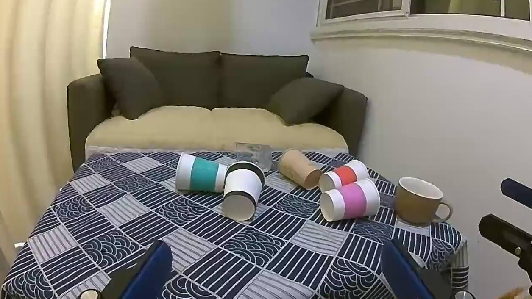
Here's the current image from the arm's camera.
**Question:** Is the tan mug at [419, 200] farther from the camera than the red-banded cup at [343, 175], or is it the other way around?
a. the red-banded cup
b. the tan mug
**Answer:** a

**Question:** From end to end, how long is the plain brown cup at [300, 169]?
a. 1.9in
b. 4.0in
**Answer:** b

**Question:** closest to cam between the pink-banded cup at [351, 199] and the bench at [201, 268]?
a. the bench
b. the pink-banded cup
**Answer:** a

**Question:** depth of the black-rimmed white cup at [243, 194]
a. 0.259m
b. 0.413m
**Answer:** b

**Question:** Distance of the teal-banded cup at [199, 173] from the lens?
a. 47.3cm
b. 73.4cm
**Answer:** a

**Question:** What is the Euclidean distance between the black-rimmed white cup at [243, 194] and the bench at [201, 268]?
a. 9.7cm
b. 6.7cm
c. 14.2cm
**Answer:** c

